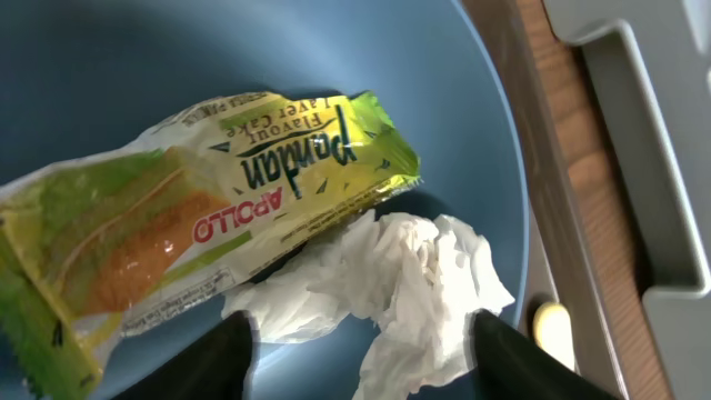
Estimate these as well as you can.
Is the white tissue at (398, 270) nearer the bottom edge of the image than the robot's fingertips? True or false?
False.
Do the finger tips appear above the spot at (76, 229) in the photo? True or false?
False.
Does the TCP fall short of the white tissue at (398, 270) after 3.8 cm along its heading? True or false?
false
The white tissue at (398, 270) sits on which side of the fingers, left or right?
Should be right.
